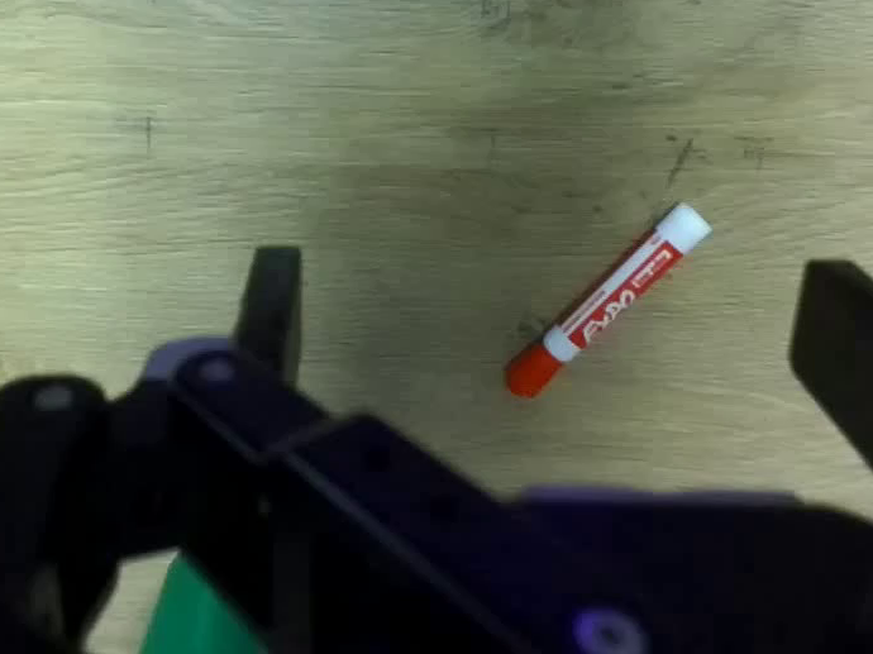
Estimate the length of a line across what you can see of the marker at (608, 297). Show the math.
True size ≈ 12.3 cm
Endpoints: (510, 392), (698, 212)
Apparent size = √((698 - 510)² + (392 - 212)²) = 260 px
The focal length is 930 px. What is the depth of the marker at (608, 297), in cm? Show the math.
Depth = focal length · true size / apparent size = 930 · 12.3 / 260 = 44.0 cm
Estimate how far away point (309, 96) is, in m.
0.405
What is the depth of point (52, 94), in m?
0.403
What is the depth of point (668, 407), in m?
0.464
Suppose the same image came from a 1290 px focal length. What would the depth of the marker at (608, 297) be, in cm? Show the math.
Depth = focal length · true size / apparent size = 1290 · 12.3 / 260 = 61.0 cm
